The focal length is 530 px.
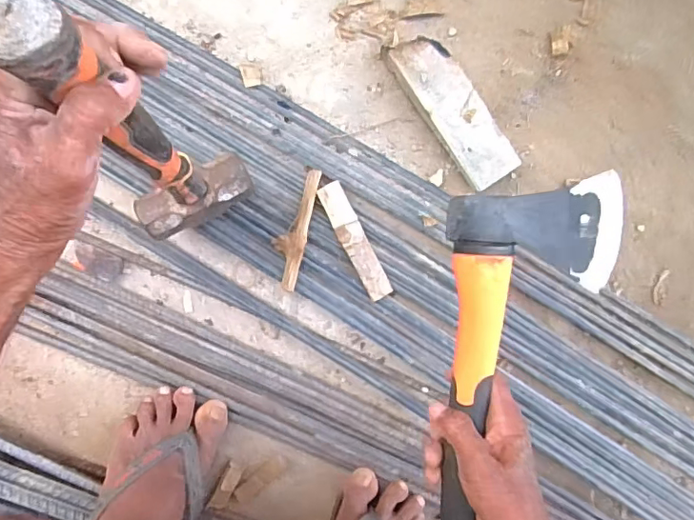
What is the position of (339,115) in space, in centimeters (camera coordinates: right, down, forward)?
(-0.8, -16.5, 60.5)

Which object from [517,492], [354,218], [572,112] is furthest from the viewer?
[572,112]

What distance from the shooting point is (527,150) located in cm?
62.5

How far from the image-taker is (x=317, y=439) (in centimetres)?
59.0

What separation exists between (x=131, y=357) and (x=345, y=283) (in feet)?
0.797

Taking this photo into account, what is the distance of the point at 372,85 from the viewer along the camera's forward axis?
60.8 cm

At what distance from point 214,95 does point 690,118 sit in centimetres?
57.7

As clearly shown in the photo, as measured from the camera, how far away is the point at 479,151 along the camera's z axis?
577 millimetres

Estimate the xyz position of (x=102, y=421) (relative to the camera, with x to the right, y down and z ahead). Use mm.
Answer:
(-268, 177, 581)

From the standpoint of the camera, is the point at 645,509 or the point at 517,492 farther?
the point at 645,509

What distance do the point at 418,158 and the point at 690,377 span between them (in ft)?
1.398

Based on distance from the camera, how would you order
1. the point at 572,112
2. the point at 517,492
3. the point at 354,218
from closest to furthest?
the point at 517,492
the point at 354,218
the point at 572,112

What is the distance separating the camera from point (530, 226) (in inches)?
16.59

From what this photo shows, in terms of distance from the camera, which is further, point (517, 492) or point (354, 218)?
point (354, 218)

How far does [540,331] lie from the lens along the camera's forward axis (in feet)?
2.017

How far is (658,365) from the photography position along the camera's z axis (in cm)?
63.9

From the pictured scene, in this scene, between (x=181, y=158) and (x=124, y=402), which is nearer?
(x=181, y=158)

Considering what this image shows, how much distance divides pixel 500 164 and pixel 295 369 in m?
0.317

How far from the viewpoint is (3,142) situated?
0.273 m

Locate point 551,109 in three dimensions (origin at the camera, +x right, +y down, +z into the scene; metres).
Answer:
(0.242, -0.179, 0.628)

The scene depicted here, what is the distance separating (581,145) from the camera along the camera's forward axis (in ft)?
2.059

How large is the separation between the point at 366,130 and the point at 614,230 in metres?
0.307

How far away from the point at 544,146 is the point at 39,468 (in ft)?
2.139
